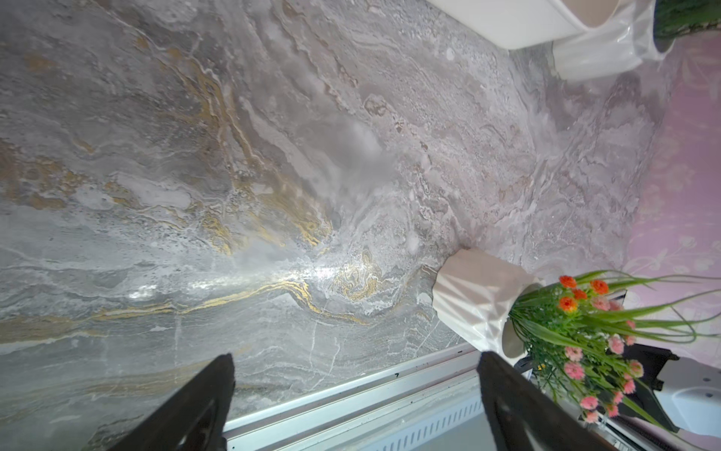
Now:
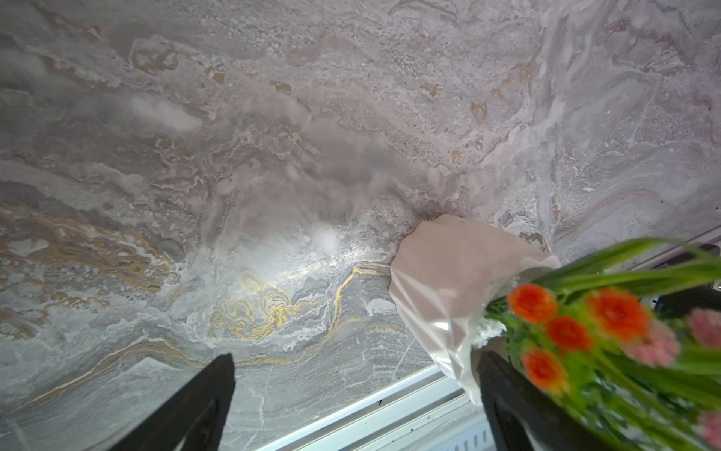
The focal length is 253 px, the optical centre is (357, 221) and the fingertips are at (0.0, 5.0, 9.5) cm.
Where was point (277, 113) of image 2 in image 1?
[417, 159]
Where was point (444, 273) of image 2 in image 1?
[487, 278]
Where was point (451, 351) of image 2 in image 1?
[493, 321]
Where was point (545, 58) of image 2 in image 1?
[534, 177]
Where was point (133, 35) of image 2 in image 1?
[371, 91]
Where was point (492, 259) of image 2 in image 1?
[516, 274]
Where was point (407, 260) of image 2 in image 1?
[456, 269]
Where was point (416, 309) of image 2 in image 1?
[466, 297]
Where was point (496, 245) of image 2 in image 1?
[515, 269]
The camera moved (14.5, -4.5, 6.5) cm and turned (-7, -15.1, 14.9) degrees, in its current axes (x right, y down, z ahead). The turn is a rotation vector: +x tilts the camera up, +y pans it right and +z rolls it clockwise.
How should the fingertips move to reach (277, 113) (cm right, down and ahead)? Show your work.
In image 1: (417, 159)
Lens distortion: small
With the camera's turn undone = (417, 159) rotated by (7, 15.1, -14.9) degrees = (472, 92)
Shift in x = 472 − 277 = 195 px
Pixels from centre = 472 − 357 = 115 px
Depth = (focal length × move right − pixels from centre × move ahead) ÷ shift = (253 × 14.5 − 115 × 6.5) ÷ 195 = (3668.5 − 747.5) ÷ 195 = 2921 ÷ 195 = 15.0 cm
Right of the camera ≈ -4.8 cm
Down from the camera ≈ -6.0 cm
Offset = (right, down, depth) − fingertips = (-4.8, -6.0, 15.0) − (0.0, 5.0, 9.5) = (-4.8, -11.0, 5.5) cm
If I closed now, would that point be between the fingertips? no
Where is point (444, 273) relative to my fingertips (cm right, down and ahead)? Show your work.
In image 1: (487, 278)
Lens distortion: small
With the camera's turn undone = (487, 278) rotated by (7, 15.1, -14.9) degrees = (593, 203)
Shift in x = 593 − 444 = 149 px
Pixels from centre = 593 − 357 = 236 px
Depth = (focal length × move right − pixels from centre × move ahead) ÷ shift = (253 × 14.5 − 236 × 6.5) ÷ 149 = (3668.5 − 1534) ÷ 149 = 2134.5 ÷ 149 = 14.3 cm
Right of the camera ≈ 5.0 cm
Down from the camera ≈ 2.8 cm
Offset = (right, down, depth) − fingertips = (5.0, 2.8, 14.3) − (0.0, 5.0, 9.5) = (5.0, -2.2, 4.8) cm
If I closed now, would that point be between the fingertips? no
